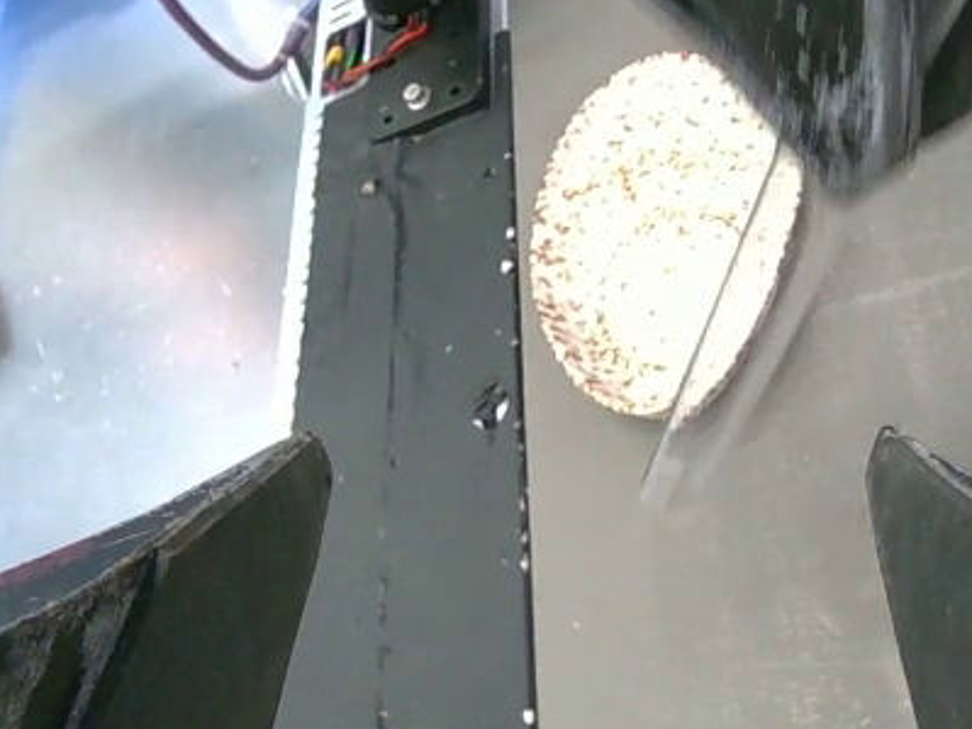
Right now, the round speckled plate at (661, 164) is 265mm from the gripper tips.
